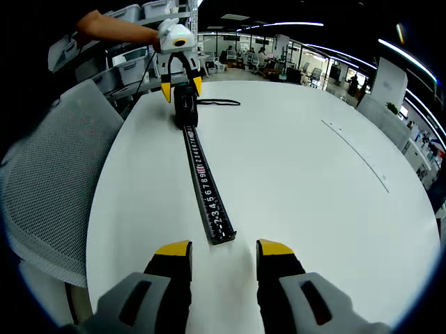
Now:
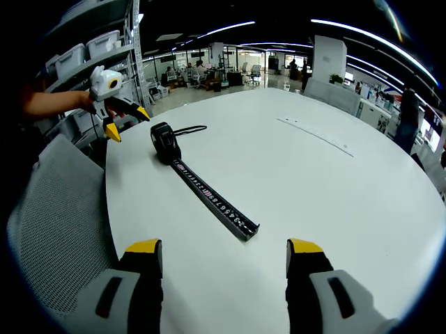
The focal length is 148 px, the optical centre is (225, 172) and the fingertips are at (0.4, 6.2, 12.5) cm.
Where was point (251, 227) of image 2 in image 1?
[227, 230]
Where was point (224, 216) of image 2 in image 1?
[203, 204]
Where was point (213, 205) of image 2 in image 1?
[198, 186]
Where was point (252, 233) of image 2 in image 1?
[224, 239]
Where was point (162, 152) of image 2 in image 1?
[179, 114]
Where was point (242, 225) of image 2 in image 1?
[218, 222]
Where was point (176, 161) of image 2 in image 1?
[189, 128]
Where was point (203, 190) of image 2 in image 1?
[199, 165]
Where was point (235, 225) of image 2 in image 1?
[208, 220]
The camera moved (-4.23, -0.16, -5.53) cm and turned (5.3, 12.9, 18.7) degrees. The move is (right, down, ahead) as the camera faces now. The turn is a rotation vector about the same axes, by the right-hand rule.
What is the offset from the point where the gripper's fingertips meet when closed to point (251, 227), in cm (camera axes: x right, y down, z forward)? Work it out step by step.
Match in image 1: (227, 230)
Lens distortion: small
Corrected for the turn = (227, 230) rotated by (-5.3, -12.9, -18.7) degrees = (215, 248)
Parallax in x = 215 − 251 = -36 px
Pixels from centre = 215 − 225 = -10 px
Depth = (focal length × move right − pixels from centre × move ahead) ÷ parallax = (148 × (-4.23) − (-10) × (-5.53)) ÷ (-36) = (-626.04 − 55.3) ÷ (-36) = -681.34 ÷ (-36) = 18.9 cm
Right of the camera ≈ 3.5 cm
Down from the camera ≈ 7.5 cm
Offset = (right, down, depth) − fingertips = (3.5, 7.5, 18.9) − (0.4, 6.2, 12.5) = (3.1, 1.3, 6.4) cm
Would closing now pinch that exact spot? no
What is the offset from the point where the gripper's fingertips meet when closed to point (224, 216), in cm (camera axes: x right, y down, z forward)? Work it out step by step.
Match in image 1: (203, 204)
Lens distortion: small
Corrected for the turn = (203, 204) rotated by (-5.3, -12.9, -18.7) degrees = (182, 232)
Parallax in x = 182 − 224 = -42 px
Pixels from centre = 182 − 225 = -43 px
Depth = (focal length × move right − pixels from centre × move ahead) ÷ parallax = (148 × (-4.23) − (-43) × (-5.53)) ÷ (-42) = (-626.04 − 237.79) ÷ (-42) = -863.83 ÷ (-42) = 20.6 cm
Right of the camera ≈ -0.1 cm
Down from the camera ≈ 6.4 cm
Offset = (right, down, depth) − fingertips = (-0.1, 6.4, 20.6) − (0.4, 6.2, 12.5) = (-0.5, 0.2, 8.1) cm
Would closing now pinch that exact spot? no
